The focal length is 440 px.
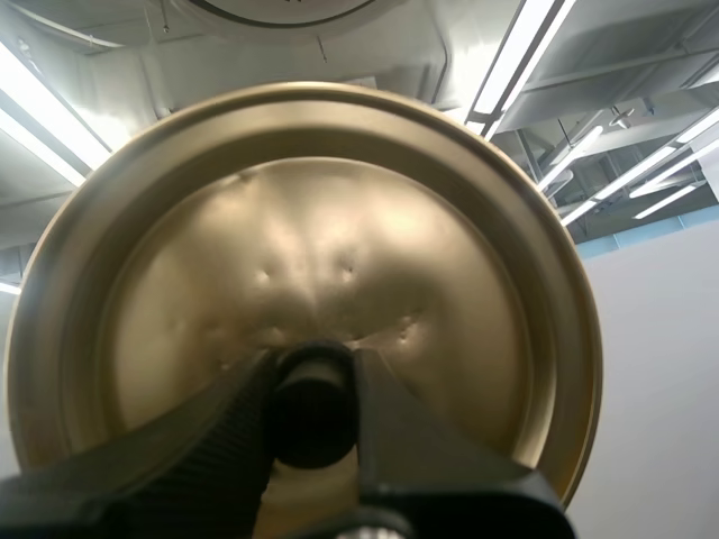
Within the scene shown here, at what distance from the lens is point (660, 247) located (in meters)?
0.663

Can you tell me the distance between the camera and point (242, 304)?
0.514 feet

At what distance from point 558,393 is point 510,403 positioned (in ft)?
0.057

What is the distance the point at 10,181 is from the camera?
7.664 feet

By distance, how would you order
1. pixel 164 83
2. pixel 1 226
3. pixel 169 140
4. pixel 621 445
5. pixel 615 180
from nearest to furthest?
1. pixel 169 140
2. pixel 621 445
3. pixel 164 83
4. pixel 1 226
5. pixel 615 180

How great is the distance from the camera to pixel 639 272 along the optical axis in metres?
0.650

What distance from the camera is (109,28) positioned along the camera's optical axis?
212.7 centimetres

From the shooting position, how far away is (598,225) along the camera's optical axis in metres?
5.411

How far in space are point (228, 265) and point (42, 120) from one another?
210.5 cm

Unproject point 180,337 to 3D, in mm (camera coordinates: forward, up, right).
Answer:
(156, -25, -67)

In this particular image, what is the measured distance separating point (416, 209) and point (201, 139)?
0.078m

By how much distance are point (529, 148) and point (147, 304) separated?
512.1 cm

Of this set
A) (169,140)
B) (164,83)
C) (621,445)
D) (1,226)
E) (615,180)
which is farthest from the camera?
(615,180)

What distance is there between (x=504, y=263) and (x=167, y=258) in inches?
4.79

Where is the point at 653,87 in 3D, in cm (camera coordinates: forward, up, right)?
(311.7, 131.0, 206.0)

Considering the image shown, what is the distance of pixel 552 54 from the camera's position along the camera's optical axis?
236.7 cm

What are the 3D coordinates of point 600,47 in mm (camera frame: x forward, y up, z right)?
(2451, 1253, 1321)

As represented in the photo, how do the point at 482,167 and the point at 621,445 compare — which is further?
the point at 621,445

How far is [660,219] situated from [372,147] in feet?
21.350

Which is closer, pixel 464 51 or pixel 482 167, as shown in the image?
pixel 482 167

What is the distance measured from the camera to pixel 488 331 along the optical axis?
0.161 meters

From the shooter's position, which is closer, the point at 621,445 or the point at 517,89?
the point at 621,445

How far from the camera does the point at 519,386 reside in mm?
162
